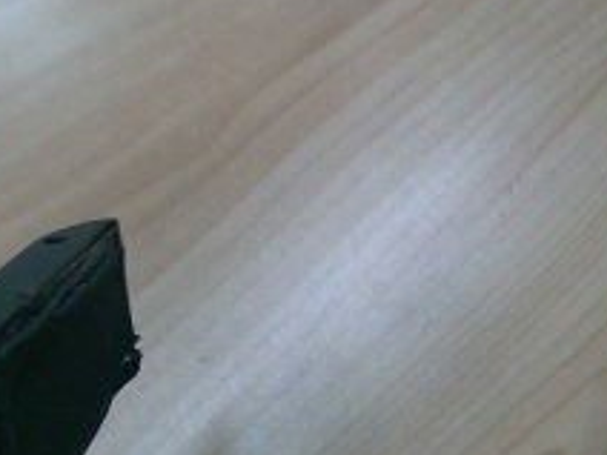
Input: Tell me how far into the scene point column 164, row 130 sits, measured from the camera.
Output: It's roughly 0.186 m from the lens.
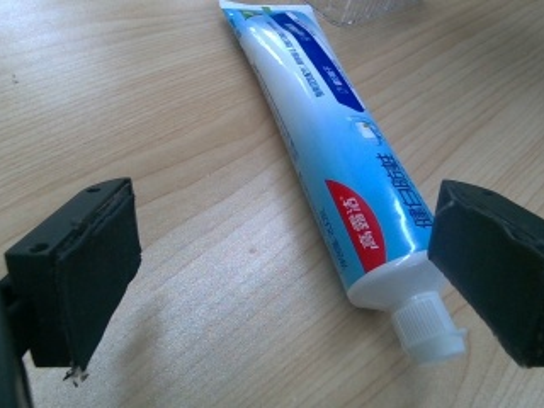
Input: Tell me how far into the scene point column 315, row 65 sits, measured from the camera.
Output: It's roughly 0.166 m from the lens.
